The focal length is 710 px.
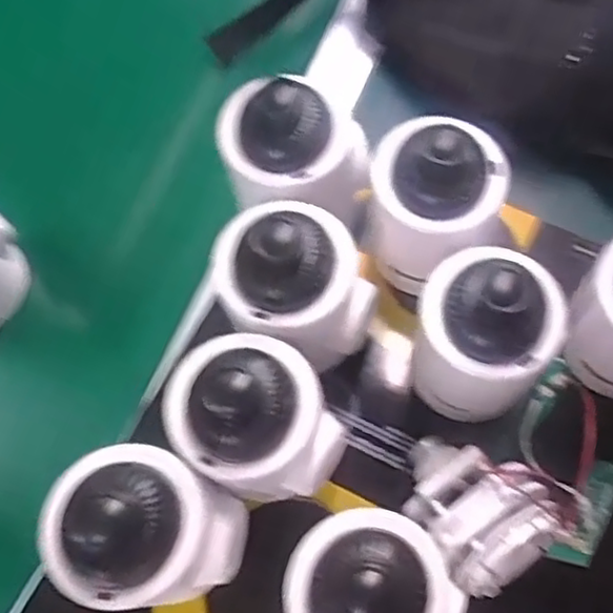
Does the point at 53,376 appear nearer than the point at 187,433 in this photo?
No

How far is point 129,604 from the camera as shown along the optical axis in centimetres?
33.5

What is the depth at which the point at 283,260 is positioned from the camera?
0.37 m

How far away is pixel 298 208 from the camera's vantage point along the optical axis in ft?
1.28

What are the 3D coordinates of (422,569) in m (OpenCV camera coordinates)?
(0.053, 0.120, 0.318)

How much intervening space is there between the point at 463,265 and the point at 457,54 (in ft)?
0.67

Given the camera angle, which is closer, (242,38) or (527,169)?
(527,169)

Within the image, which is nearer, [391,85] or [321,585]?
[321,585]

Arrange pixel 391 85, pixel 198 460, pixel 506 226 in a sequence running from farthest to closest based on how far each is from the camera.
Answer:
pixel 391 85 > pixel 506 226 > pixel 198 460

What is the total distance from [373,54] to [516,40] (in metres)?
0.11

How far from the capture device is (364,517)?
0.34m

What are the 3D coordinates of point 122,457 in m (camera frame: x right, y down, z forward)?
(-0.087, 0.073, 0.352)

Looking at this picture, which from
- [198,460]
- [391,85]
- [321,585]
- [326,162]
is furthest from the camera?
[391,85]

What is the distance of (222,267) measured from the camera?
387 mm

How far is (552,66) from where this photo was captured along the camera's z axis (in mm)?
483

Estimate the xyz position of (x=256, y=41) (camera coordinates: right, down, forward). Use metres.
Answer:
(-0.037, -0.204, 0.560)

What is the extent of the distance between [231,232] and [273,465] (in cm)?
12.6

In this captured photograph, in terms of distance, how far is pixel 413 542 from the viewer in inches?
12.95

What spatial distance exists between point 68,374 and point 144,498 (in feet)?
0.93

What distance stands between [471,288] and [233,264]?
0.12m

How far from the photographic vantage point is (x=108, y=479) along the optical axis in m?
0.34

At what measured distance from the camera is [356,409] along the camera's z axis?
447 millimetres

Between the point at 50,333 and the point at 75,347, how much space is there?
2.5 centimetres
